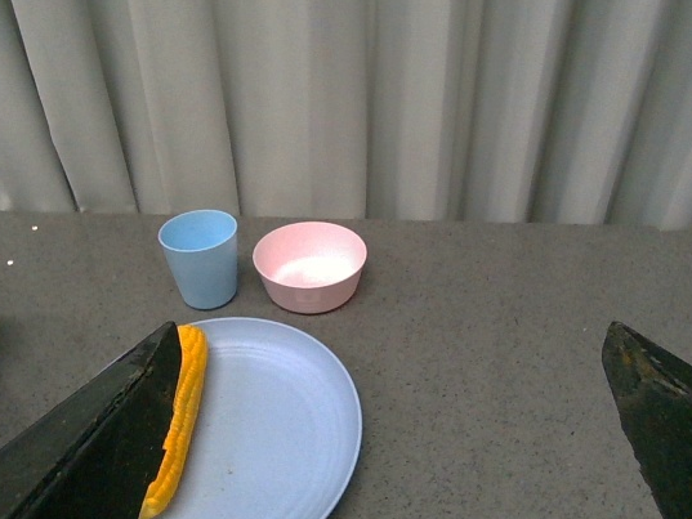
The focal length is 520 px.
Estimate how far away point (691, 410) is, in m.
0.075
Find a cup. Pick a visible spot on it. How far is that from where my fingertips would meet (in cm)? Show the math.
Where the fingertips would meet: at (379, 335), depth ≈ 10.0 cm
Cup: at (214, 272), depth ≈ 50.4 cm
Forward = object depth − fingertip depth = 50.4 − 10.0 = 40.4 cm
Right of the fingertips ≈ -13.1 cm
Down from the fingertips ≈ 2.9 cm
Total distance = √(forward² + right² + down²) = √(40.4² + (-13.1)² + 2.9²) = 42.6 cm
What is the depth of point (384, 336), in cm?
49.3
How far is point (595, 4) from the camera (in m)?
0.566
